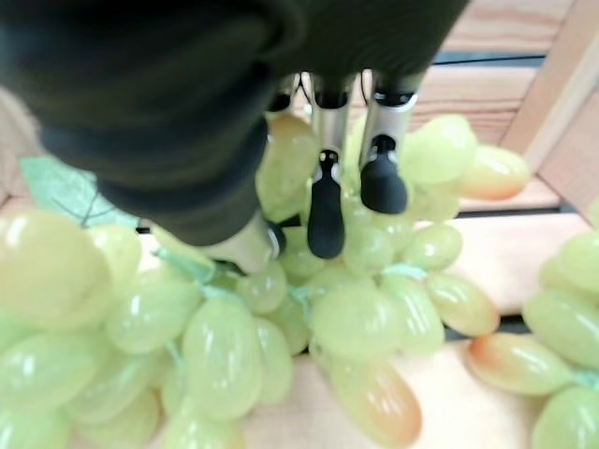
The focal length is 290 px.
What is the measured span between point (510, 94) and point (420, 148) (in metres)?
0.149

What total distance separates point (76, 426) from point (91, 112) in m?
0.101

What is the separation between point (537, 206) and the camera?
21.0 cm

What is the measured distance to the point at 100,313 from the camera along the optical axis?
89 mm

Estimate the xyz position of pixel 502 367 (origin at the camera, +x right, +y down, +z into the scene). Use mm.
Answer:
(83, 49, 114)

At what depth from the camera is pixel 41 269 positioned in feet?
0.230

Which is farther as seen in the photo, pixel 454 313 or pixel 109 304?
pixel 454 313

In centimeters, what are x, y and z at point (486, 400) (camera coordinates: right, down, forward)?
(8.2, 6.6, 12.0)

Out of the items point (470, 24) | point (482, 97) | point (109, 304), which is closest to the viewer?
point (109, 304)

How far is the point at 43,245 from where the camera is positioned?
7.0 cm

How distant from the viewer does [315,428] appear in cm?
11.5

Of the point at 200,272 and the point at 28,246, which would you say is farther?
the point at 200,272

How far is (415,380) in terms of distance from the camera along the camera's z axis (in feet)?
0.416

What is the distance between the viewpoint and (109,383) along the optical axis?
93 mm

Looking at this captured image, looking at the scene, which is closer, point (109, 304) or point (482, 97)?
point (109, 304)

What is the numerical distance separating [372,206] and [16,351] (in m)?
0.113

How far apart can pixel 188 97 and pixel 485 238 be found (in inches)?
7.76

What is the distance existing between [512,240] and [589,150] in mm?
81

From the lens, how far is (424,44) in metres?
0.065

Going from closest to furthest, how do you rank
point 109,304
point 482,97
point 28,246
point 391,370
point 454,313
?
point 28,246, point 109,304, point 391,370, point 454,313, point 482,97

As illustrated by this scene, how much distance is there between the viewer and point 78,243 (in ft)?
0.257

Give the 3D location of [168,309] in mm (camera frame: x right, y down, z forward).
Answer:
(-38, 23, 96)

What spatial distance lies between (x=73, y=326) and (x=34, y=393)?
18mm
